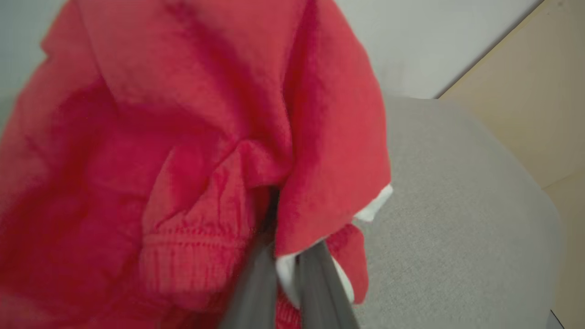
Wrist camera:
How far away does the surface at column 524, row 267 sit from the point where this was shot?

Approx. 229 mm

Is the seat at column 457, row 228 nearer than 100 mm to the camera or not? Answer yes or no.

No

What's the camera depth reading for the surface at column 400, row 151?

Approx. 278 mm

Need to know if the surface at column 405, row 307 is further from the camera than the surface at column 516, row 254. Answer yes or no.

No

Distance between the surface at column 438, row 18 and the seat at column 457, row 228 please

Approx. 545 mm

